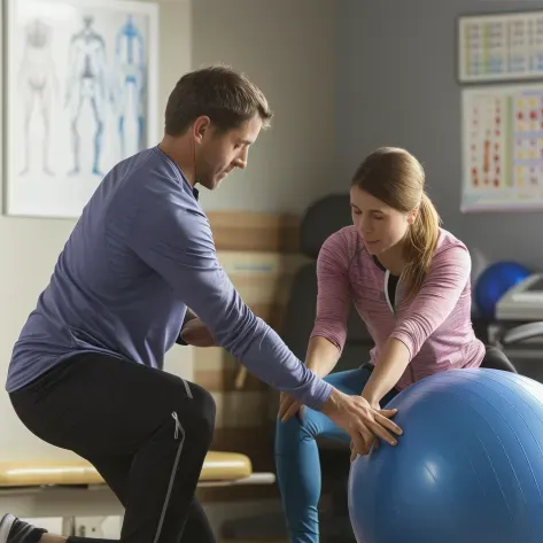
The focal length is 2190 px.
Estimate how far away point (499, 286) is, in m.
7.69
